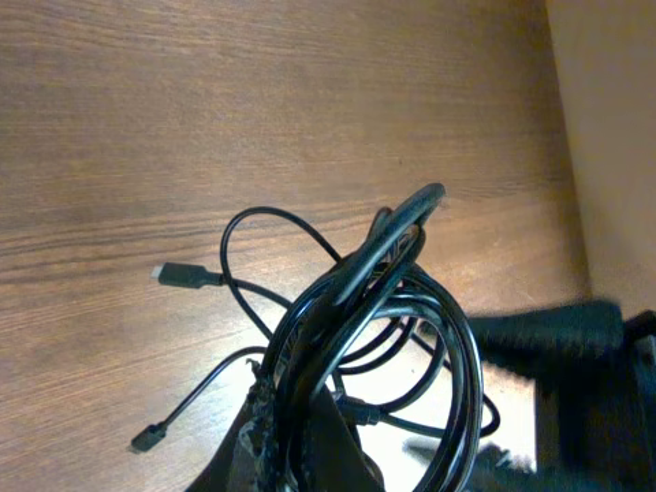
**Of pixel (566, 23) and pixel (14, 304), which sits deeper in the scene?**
Of pixel (566, 23) and pixel (14, 304), the one with the larger depth is pixel (566, 23).

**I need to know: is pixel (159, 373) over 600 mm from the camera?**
no

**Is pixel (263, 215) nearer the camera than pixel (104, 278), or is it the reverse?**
From the camera's viewpoint, the closer of pixel (263, 215) and pixel (104, 278) is pixel (104, 278).

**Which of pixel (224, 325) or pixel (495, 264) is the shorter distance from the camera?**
Looking at pixel (224, 325) and pixel (495, 264), the camera sits closer to pixel (224, 325).

